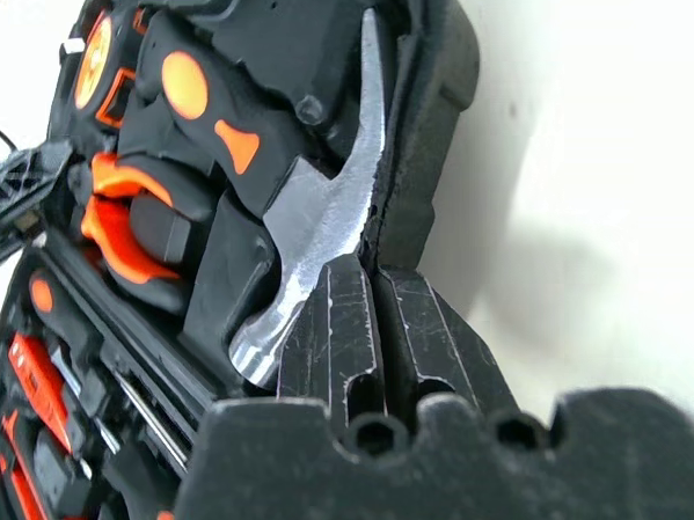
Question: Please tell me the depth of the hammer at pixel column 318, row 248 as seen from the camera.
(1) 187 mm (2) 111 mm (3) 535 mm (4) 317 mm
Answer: 2

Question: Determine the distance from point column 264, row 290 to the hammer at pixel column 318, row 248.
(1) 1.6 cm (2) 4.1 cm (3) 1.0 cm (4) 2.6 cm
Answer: 4

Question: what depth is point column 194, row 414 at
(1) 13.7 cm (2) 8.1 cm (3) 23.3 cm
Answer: 1

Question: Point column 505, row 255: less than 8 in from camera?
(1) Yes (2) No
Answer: 1

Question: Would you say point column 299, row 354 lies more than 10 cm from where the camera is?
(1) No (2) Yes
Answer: 1

